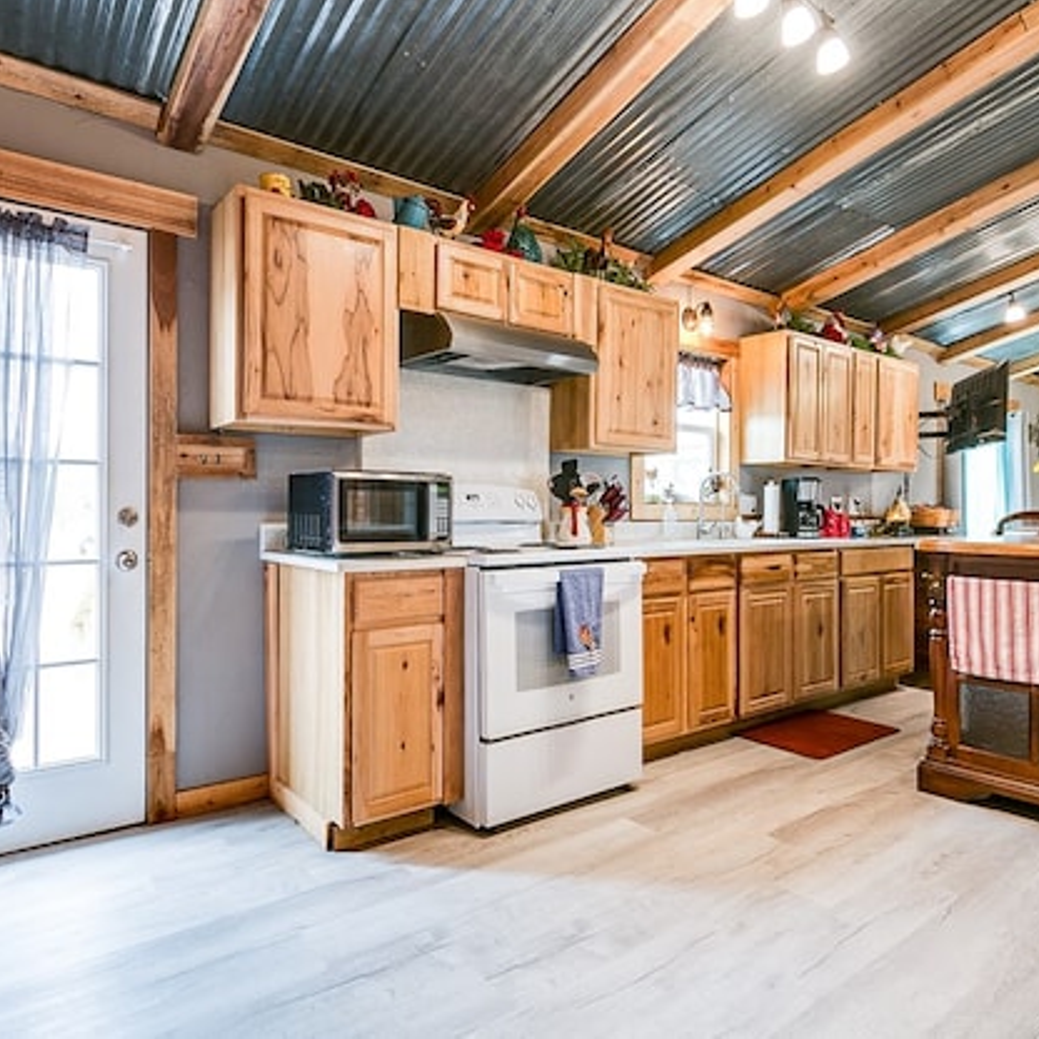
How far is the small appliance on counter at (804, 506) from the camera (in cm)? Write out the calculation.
Endpoints: (803, 476), (803, 536)
Physical span ~ 38.5 cm
Span in pixels = 536 - 476 = 60 px
Focal length ~ 750 px
Distance from the camera = focal length * physical span / span in pixels = 750 * 38.5 / 60 = 481.2 cm
